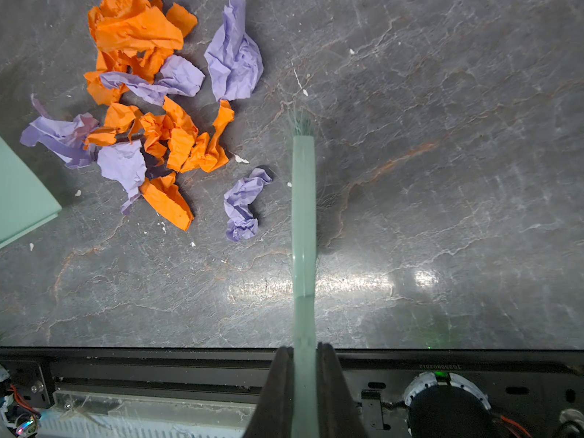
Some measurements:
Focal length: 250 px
Input: In three-dimensional space, how far apart are the point at x=164, y=110 and the point at x=165, y=74?
1: 2.1 cm
2: 5.5 cm
3: 3.4 cm
Output: 3
Input: Tell me how far into the scene the point at x=442, y=223 sits, measured from the camera.
1: 31.8 cm
2: 50.8 cm
3: 81.1 cm
4: 19.9 cm
Output: 4
Input: What's the distance from my viewpoint to the point at x=141, y=294?
1: 87.5 cm
2: 51.6 cm
3: 30.4 cm
Output: 3
Input: The point at x=165, y=74 further away than the point at x=58, y=324?
1: No
2: Yes
Output: 1
Input: Looking at this photo, what's the depth of the point at x=381, y=352?
1: 22.3 cm
2: 48.2 cm
Output: 1
Input: Estimate the true distance between the point at x=141, y=294 and the point at x=177, y=39.
1: 26.4 cm
2: 12.2 cm
3: 5.6 cm
4: 57.1 cm
Output: 1
